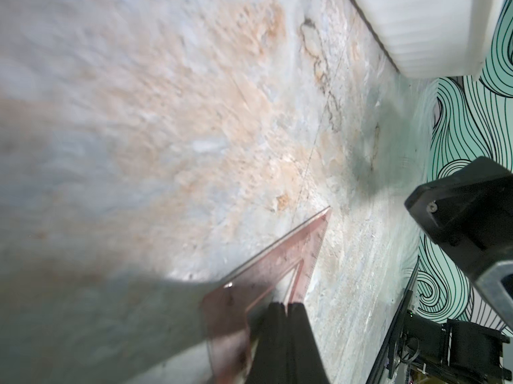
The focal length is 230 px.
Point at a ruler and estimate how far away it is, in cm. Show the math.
Position in the image: (291, 255)
Endpoints: (209, 353), (328, 206)
Apparent size = sqrt((328 - 209)**2 + (353 - 206)**2) = 189 px
True size ~ 8.6 cm
Distance from the camera = focal length * true size / apparent size = 230 * 8.6 / 189 = 10.5 cm
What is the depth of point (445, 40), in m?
0.14
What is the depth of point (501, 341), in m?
0.35
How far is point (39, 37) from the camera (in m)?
0.04
